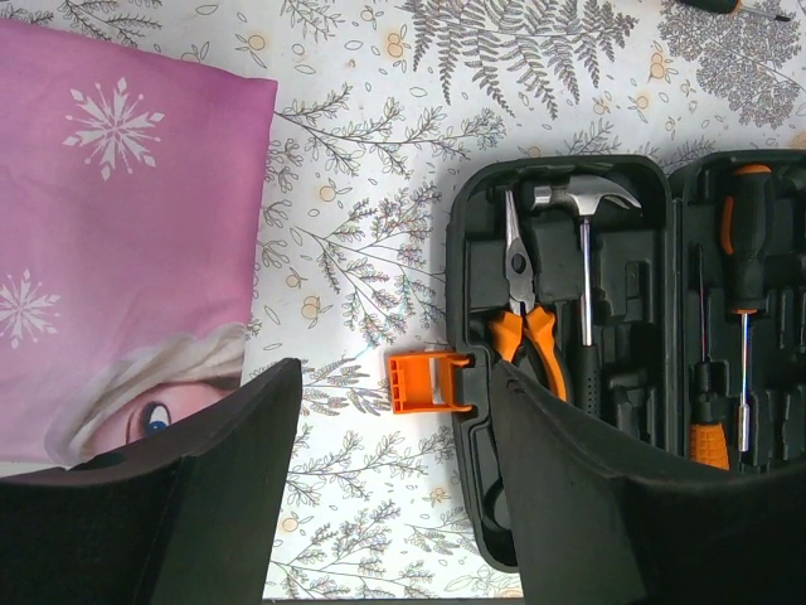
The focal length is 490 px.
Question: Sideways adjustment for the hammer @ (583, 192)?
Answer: 112 mm to the right

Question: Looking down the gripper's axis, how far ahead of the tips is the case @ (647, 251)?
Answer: About 145 mm

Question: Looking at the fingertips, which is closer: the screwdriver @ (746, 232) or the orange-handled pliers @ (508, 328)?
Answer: The orange-handled pliers

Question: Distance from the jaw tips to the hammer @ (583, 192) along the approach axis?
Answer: About 163 mm

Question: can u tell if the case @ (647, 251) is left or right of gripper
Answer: Right

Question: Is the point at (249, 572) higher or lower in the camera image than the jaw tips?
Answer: Lower

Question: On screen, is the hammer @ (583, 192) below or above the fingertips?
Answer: Above

